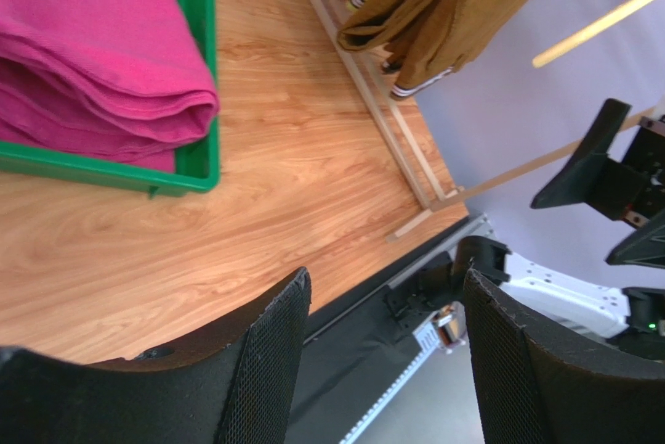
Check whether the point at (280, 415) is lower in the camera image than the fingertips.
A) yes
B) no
A) yes
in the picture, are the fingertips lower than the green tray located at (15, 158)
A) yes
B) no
A) yes
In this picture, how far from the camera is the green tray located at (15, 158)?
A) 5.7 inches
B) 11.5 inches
B) 11.5 inches
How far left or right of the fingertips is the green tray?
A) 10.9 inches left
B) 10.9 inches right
A) 10.9 inches left
